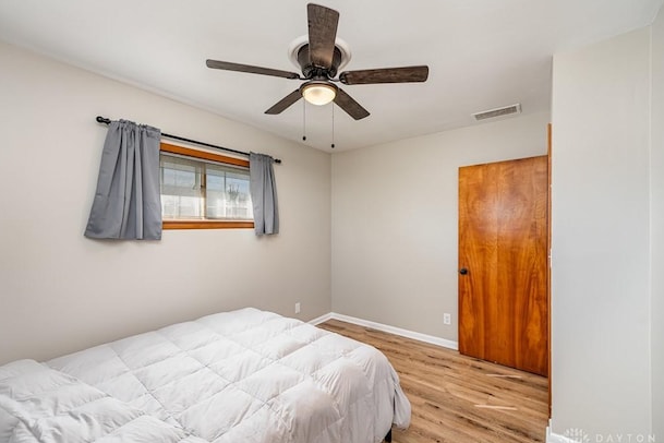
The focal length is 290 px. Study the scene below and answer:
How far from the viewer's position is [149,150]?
2.42 metres

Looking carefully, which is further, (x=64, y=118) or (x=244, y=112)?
(x=244, y=112)

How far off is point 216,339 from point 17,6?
222 centimetres

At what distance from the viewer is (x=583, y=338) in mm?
1816

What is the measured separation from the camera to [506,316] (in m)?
2.98

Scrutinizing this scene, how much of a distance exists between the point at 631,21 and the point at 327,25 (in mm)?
1763

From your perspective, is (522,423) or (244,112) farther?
(244,112)

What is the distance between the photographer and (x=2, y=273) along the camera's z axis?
1785 mm

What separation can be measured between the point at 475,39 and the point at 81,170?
284 centimetres

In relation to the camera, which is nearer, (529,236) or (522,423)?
(522,423)

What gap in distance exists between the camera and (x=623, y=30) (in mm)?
1710

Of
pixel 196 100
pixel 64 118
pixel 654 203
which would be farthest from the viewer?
pixel 196 100

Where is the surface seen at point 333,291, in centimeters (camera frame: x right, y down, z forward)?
(1, 110, 449)

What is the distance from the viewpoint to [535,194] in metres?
2.84

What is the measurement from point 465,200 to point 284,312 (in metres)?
2.55

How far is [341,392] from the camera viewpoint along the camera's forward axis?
1.53 metres

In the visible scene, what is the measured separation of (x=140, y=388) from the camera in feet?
4.80

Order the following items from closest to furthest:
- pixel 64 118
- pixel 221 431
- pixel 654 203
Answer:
pixel 221 431, pixel 654 203, pixel 64 118

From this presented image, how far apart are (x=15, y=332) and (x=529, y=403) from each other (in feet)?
12.3

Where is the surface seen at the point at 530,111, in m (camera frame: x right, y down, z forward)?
(1.98, -1.09, 2.91)

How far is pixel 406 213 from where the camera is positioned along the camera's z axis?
3.77m

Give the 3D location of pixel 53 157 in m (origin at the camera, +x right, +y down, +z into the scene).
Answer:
(-1.92, -0.44, 1.99)

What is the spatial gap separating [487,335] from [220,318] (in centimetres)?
271
